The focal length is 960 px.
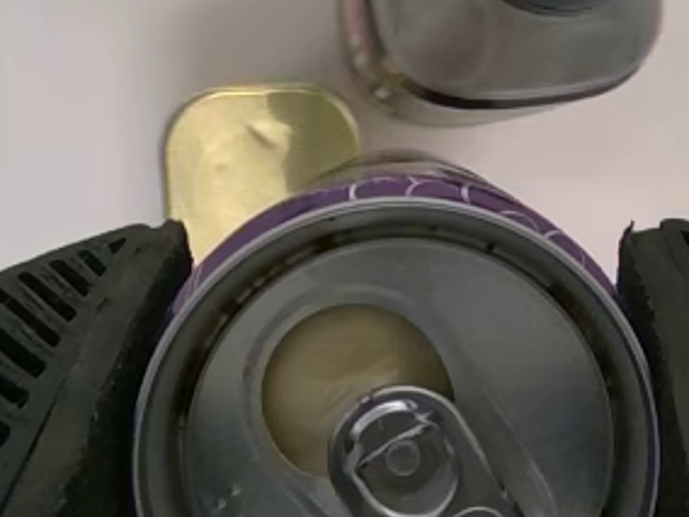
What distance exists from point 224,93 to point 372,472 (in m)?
0.178

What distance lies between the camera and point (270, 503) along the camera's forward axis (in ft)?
0.335

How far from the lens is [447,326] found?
0.100m

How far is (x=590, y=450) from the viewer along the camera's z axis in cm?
10.0

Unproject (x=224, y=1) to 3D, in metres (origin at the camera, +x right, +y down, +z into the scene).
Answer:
(-0.038, -0.082, 0.306)

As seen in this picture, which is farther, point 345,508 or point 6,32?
point 6,32

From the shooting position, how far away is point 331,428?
10.1 centimetres

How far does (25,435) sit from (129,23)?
0.237 metres

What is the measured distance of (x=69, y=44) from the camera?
0.997 ft

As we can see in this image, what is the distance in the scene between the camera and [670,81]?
1.043ft

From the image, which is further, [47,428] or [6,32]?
[6,32]

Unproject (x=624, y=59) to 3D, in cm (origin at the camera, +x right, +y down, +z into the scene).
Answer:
(5.7, -4.0, 18.7)

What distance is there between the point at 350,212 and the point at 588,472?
0.122ft

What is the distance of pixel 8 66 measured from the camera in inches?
11.94

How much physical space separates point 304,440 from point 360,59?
0.470 feet

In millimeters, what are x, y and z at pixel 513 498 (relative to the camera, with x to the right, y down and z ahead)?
(18, 25, 99)

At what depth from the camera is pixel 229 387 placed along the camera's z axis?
0.335ft

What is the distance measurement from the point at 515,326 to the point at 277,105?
0.171 m

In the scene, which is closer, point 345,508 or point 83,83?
point 345,508

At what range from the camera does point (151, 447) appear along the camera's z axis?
10.2 centimetres

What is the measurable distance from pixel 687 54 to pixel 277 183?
0.157 m
